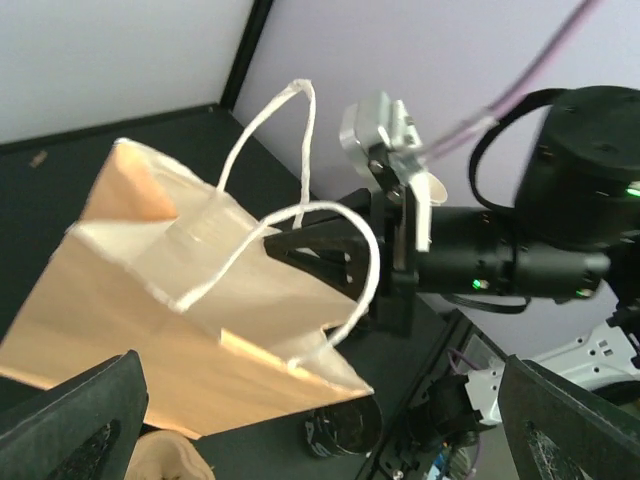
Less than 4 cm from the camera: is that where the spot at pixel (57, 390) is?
No.
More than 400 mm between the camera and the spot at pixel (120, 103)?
Yes.
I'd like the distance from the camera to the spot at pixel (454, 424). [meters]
0.516 m.
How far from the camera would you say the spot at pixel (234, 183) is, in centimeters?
78.8 cm.
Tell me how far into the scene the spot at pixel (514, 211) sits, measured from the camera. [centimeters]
21.9 cm.
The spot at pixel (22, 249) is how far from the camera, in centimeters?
52.0 cm.
